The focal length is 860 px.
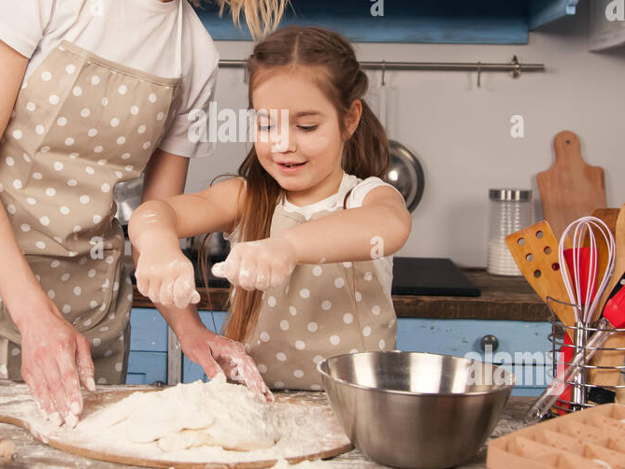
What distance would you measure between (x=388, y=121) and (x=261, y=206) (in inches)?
50.6

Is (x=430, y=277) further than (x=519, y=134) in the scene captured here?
No

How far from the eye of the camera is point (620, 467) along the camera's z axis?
730mm

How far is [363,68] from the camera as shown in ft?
8.37

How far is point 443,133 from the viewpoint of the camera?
104 inches

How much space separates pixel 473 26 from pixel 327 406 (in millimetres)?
1800

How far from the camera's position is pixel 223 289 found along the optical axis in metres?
2.04

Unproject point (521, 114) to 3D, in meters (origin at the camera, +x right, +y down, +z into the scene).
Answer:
(0.63, -0.36, 2.63)

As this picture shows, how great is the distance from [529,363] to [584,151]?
0.82 m

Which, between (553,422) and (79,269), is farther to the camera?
(79,269)

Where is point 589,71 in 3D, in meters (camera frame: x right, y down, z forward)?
(0.82, -0.49, 2.62)

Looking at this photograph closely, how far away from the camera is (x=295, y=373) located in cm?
137

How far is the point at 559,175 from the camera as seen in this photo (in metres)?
2.61

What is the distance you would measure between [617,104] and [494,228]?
546mm

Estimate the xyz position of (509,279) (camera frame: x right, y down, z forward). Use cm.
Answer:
(54, 12, 242)

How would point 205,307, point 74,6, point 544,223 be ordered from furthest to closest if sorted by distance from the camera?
point 205,307
point 74,6
point 544,223

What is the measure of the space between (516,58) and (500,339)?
3.06 feet

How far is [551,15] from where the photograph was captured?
2324mm

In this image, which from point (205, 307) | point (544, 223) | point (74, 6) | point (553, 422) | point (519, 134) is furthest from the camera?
point (519, 134)

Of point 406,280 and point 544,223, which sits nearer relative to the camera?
point 544,223

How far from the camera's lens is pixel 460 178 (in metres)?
2.65

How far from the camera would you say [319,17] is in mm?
2525

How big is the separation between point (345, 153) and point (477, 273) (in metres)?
1.15
